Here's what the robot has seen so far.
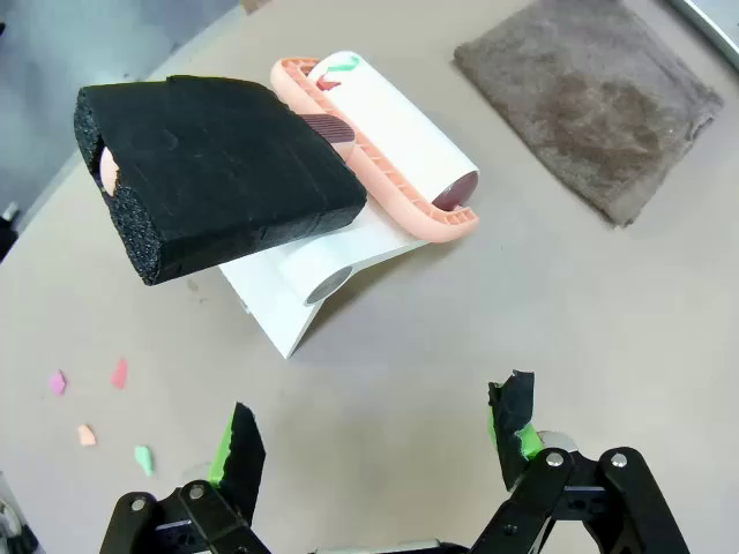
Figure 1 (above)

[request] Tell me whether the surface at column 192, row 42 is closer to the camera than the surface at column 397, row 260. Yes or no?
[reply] no
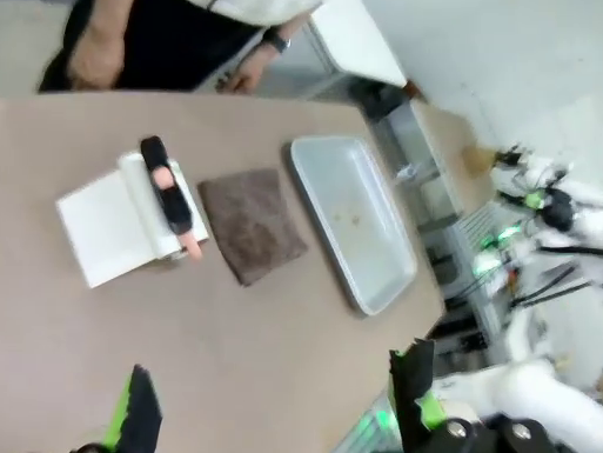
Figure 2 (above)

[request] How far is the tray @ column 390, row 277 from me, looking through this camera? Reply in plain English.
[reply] I'd say 91.6 centimeters.
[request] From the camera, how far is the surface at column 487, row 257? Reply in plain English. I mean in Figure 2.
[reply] Approximately 210.9 centimeters.
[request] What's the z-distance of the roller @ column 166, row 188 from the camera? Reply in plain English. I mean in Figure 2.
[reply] I'd say 34.8 centimeters.
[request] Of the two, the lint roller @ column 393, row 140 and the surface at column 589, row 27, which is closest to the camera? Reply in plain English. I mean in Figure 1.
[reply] The lint roller @ column 393, row 140 is nearer.
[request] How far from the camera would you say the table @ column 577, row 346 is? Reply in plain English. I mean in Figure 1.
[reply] The table @ column 577, row 346 sits about 22.9 centimeters away.
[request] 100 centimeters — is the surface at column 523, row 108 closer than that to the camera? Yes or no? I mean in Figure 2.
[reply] no
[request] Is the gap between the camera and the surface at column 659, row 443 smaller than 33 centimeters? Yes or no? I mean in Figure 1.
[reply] yes
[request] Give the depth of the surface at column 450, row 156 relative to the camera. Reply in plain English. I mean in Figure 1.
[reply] I'd estimate 18.7 centimeters.
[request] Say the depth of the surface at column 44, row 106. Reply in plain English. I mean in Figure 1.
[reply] I'd say 96.7 centimeters.
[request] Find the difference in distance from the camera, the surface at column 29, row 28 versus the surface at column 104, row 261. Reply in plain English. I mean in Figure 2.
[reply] by 89.7 centimeters
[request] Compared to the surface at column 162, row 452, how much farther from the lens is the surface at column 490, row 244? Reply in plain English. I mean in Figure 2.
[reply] By about 198.2 centimeters.
